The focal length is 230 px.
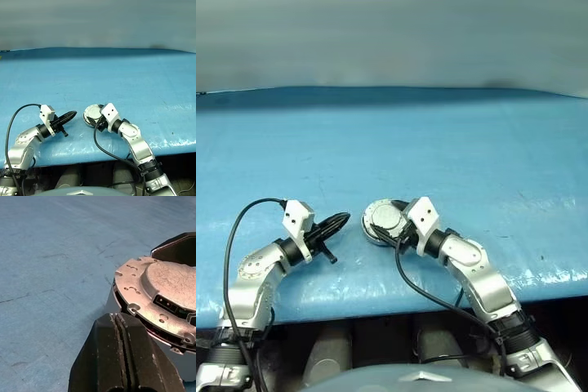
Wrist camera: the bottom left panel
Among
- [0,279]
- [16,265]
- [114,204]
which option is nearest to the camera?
[0,279]

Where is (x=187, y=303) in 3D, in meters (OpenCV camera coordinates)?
(0.053, 0.006, 0.135)

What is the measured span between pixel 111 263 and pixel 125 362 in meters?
0.202

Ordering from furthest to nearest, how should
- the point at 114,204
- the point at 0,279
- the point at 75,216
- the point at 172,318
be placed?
the point at 114,204 > the point at 75,216 > the point at 0,279 > the point at 172,318

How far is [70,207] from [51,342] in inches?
12.14

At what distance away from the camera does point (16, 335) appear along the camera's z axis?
0.148 metres

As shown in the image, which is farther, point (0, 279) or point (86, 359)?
point (0, 279)

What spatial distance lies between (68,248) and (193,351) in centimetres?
18.7

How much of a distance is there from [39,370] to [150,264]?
0.102 meters

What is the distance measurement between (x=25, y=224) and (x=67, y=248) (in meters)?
0.078

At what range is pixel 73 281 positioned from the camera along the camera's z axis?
0.702 ft

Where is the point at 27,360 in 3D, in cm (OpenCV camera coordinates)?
(-4.2, 4.0, 13.5)

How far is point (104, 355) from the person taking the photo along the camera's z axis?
2.64 inches

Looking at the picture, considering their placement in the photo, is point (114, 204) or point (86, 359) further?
point (114, 204)

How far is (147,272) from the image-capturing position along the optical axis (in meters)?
0.156

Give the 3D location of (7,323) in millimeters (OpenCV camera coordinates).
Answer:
(-62, 20, 154)

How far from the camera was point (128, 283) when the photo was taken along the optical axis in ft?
0.510

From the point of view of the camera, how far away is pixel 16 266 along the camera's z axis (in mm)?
214

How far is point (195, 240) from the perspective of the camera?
180mm

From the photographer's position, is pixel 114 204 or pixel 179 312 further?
pixel 114 204

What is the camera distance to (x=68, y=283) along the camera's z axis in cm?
20.9

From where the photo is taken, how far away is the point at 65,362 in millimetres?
140
